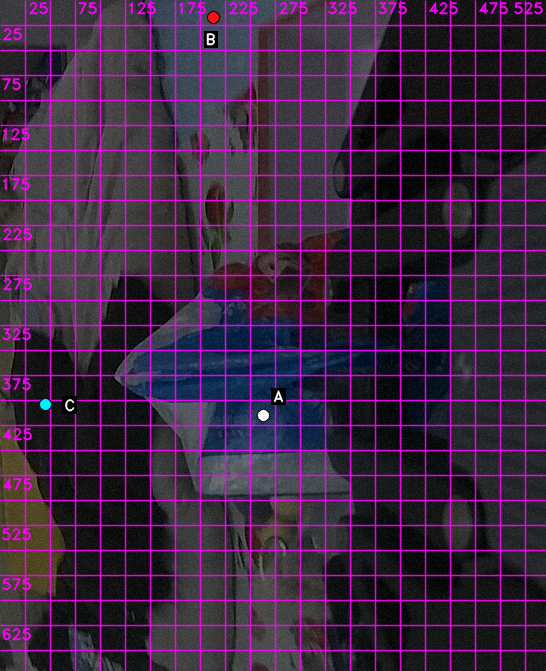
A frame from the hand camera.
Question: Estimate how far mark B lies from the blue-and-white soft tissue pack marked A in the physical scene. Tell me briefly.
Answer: About 781mm.

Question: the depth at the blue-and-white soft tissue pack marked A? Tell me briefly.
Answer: Somewhere near 164mm.

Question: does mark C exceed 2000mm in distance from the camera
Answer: No

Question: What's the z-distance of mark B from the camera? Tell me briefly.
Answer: The camera is 736mm from mark B.

